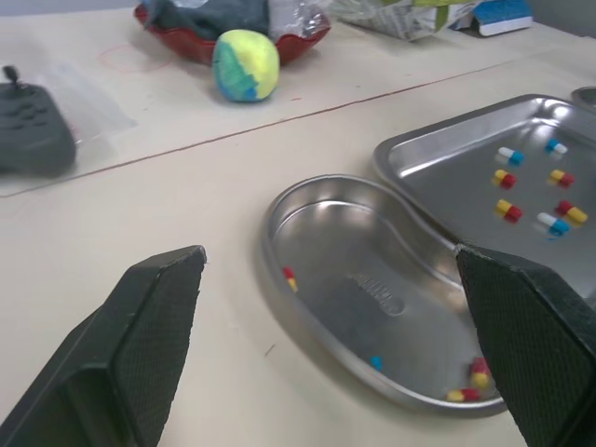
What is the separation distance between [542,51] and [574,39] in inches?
5.57

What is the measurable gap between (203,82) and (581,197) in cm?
38.8

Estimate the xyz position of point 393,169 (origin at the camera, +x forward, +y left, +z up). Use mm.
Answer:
(288, -74, 44)

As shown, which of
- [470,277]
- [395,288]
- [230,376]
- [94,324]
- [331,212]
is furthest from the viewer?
[331,212]

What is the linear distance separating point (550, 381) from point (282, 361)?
0.134 metres

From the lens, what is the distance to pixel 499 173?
328mm

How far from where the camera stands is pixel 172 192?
0.268m

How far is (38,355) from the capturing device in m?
0.172

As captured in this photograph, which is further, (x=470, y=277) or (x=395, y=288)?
(x=395, y=288)

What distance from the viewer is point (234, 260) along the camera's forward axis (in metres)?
0.226

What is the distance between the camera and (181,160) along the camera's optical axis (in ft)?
0.973

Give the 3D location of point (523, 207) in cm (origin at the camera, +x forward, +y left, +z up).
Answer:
(30.1, -18.6, 1.5)

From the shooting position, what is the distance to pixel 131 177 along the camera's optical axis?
27.6 centimetres

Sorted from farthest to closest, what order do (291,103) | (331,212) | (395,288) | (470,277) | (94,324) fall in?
1. (291,103)
2. (331,212)
3. (395,288)
4. (470,277)
5. (94,324)

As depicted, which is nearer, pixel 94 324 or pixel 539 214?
pixel 94 324

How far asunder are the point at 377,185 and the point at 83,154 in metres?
0.233

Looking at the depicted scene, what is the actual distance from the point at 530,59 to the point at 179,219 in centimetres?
61.6

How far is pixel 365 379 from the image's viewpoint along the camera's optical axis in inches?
6.59

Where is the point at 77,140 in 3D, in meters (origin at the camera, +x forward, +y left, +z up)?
(0.305, 0.185, 0.071)

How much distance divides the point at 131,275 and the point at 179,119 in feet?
0.985

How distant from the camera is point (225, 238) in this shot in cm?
23.8

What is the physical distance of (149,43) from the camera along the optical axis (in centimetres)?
47.1

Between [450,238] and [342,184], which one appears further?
[342,184]
